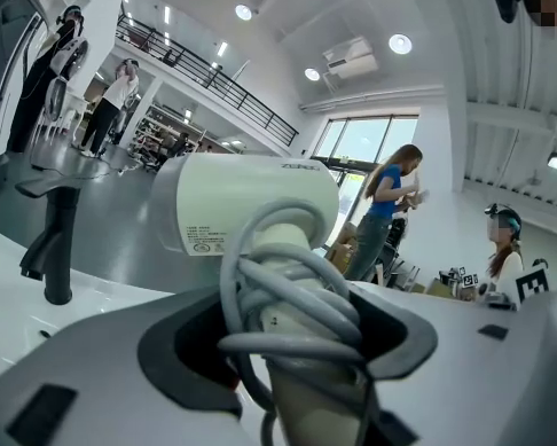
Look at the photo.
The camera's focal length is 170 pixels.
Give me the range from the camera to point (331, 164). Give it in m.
I'd say 4.92 m.
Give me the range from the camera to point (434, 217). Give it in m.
I'd say 2.49 m.
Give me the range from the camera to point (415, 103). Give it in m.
I'd say 2.97 m.
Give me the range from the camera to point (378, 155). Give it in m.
I'd say 3.94 m.
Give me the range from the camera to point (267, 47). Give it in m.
I'd say 4.34 m.
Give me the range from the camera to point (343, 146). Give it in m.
I'd say 4.93 m.
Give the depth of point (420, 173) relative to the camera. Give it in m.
Somewhere near 2.83 m.
